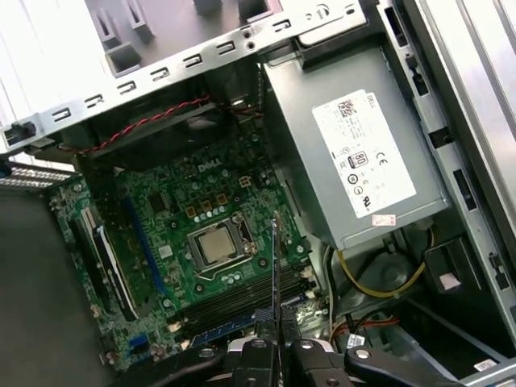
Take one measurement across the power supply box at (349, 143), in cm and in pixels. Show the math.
Physical span ≈ 11.8 cm
Edge pixels: (320, 65), (384, 233)
Apparent span = √((384 − 320)² + (233 − 65)²) = 180 px
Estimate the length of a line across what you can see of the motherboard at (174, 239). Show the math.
Physical span ≈ 24.4 cm
Edge pixels: (78, 272), (287, 201)
Apparent span = √((287 − 78)² + (272 − 201)²) = 221 px
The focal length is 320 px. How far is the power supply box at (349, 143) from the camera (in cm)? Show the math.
Distance from the camera = focal length × physical span ÷ apparent span = 320 × 11.8 ÷ 180 = 21.0 cm
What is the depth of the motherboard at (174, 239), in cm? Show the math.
Distance from the camera = focal length × physical span ÷ apparent span = 320 × 24.4 ÷ 221 = 35.3 cm
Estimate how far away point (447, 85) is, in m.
0.192
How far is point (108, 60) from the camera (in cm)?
32.8
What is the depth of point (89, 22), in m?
0.371
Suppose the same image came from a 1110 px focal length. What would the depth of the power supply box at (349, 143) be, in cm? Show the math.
Distance from the camera = focal length × physical span ÷ apparent span = 1110 × 11.8 ÷ 180 = 72.8 cm
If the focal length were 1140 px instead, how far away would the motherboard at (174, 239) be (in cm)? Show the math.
Distance from the camera = focal length × physical span ÷ apparent span = 1140 × 24.4 ÷ 221 = 125.9 cm
